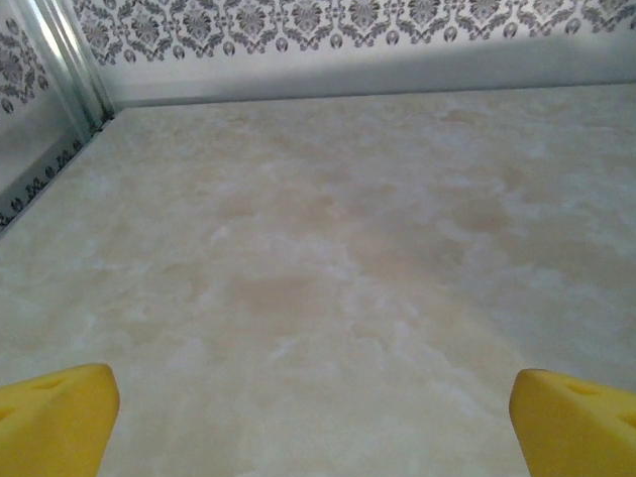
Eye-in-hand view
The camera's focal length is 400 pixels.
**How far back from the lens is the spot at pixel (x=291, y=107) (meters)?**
0.418

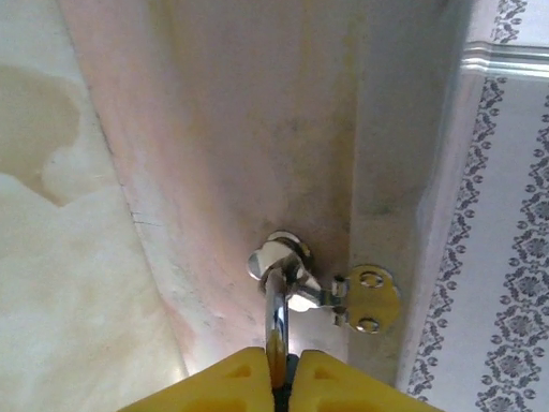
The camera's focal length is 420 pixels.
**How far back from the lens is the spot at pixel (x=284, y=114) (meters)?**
0.081

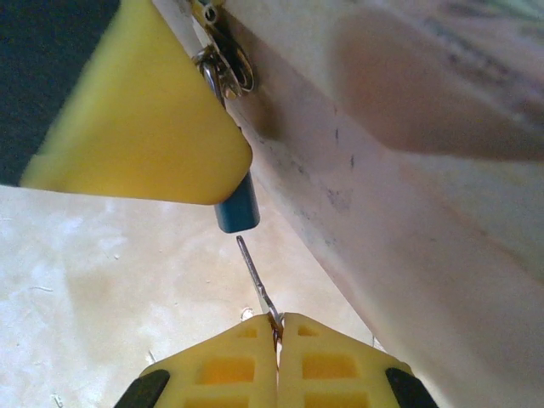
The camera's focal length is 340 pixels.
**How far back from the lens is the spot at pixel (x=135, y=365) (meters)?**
0.136

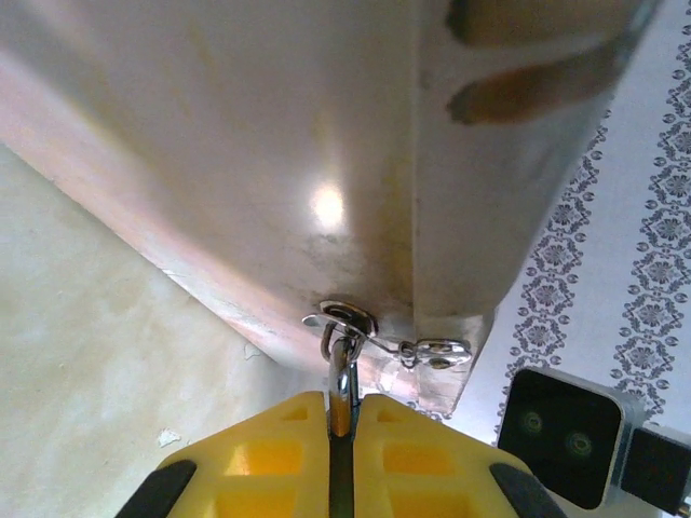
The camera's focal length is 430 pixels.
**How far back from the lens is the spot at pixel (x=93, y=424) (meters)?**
0.104

